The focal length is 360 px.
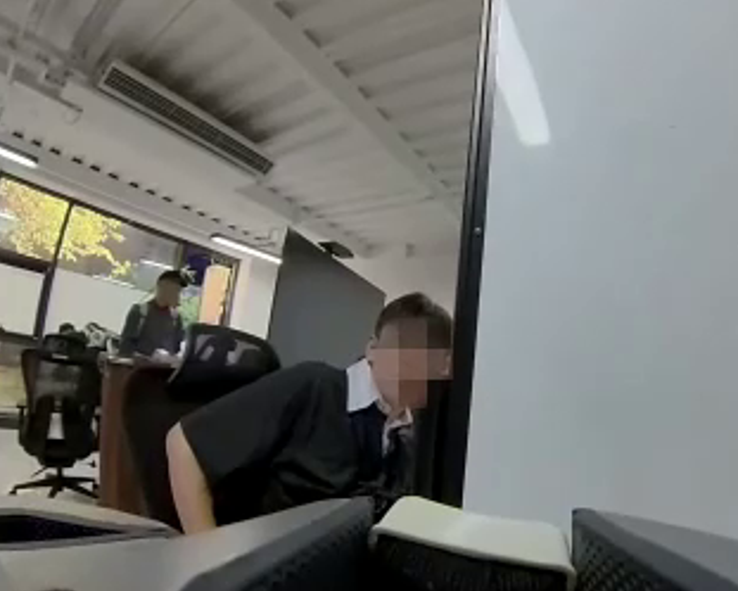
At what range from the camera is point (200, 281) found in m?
4.917

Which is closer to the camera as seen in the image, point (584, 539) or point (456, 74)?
point (584, 539)

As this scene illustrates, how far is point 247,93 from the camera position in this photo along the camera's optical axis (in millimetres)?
2886

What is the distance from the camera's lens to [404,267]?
4.783m

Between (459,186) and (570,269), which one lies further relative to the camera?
(459,186)

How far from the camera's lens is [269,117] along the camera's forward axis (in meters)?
3.171

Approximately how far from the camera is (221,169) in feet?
12.525

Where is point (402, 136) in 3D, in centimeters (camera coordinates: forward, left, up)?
(333.2, -27.1, 153.3)

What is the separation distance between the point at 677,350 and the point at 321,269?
1.804 m

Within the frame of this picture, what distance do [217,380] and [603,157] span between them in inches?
38.41

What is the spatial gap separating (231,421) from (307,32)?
2570 mm

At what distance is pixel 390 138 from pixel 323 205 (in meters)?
1.683

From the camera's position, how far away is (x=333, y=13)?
2.062m

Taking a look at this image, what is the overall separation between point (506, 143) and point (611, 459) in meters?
0.270

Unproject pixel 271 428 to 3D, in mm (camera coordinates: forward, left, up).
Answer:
(728, 208, -269)

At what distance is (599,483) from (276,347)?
1.496 metres

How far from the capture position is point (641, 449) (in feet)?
0.565

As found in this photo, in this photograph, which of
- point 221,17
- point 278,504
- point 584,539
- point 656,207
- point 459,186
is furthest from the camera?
point 459,186

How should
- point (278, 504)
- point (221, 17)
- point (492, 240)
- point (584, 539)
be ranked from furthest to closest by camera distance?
point (221, 17)
point (278, 504)
point (492, 240)
point (584, 539)

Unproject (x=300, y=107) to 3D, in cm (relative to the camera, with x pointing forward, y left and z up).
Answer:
(299.1, 64.0, 159.6)

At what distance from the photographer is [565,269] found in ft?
0.762

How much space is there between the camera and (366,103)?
288.8 cm
